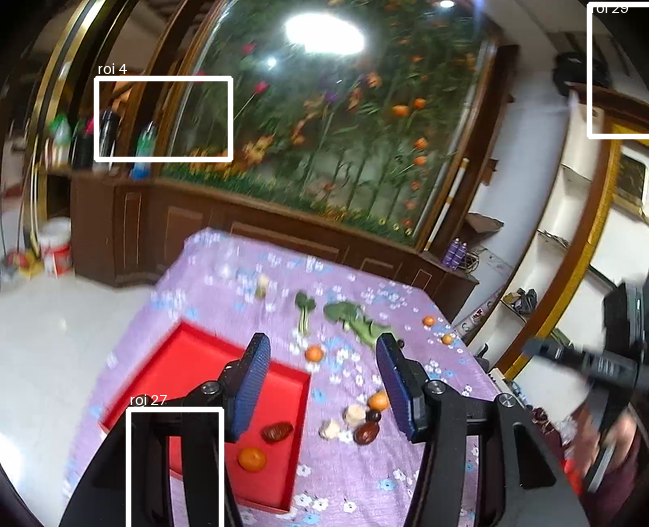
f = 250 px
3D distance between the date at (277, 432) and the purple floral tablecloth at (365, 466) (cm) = 14.4
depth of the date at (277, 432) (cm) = 27.3
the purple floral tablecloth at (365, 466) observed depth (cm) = 28.1
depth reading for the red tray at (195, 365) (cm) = 33.2
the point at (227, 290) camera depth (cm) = 54.1
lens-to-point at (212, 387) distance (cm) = 7.7
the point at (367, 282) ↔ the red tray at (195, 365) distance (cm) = 64.0
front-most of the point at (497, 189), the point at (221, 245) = point at (221, 245)
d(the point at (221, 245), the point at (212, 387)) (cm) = 69.5
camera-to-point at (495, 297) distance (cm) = 142.2
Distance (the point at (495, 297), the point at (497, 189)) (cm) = 95.3
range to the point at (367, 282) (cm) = 85.6
